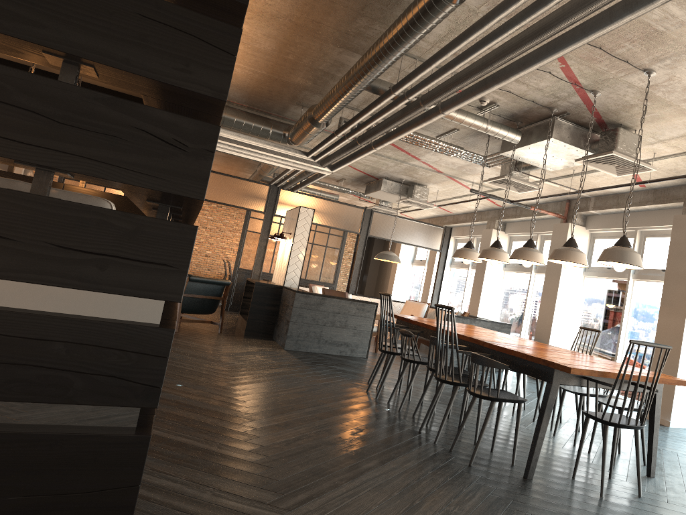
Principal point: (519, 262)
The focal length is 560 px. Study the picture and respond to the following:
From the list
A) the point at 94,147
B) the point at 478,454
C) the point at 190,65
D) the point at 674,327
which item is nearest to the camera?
the point at 94,147

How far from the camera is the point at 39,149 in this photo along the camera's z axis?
1834mm

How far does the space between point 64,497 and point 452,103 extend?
3.71 m

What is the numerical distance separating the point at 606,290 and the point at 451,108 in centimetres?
504

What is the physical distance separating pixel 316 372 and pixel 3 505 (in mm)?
4599

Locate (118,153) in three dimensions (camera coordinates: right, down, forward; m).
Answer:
(-1.40, -0.38, 1.94)

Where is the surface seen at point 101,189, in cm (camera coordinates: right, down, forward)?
(-811, -143, 1080)

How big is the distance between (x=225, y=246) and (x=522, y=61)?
14.0 m

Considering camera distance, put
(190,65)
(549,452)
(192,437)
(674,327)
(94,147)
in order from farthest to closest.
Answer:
(674,327) → (549,452) → (192,437) → (190,65) → (94,147)

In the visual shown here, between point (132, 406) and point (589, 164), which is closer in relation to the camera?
point (132, 406)

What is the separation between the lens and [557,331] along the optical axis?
30.5ft

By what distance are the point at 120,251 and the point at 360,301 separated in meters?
6.34

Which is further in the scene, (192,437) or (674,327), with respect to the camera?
(674,327)

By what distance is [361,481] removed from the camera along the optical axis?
3.13 metres

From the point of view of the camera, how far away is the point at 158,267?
2.01m

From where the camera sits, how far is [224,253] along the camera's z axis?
49.9 feet

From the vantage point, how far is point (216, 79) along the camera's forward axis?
209cm

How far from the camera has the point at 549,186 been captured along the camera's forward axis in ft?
29.1

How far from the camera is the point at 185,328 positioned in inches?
316

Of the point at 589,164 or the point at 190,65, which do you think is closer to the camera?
the point at 190,65

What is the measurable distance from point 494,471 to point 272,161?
6861 millimetres

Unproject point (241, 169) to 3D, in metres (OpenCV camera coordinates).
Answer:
(-6.25, -2.09, 12.50)

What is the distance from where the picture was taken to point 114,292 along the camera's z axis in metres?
1.95
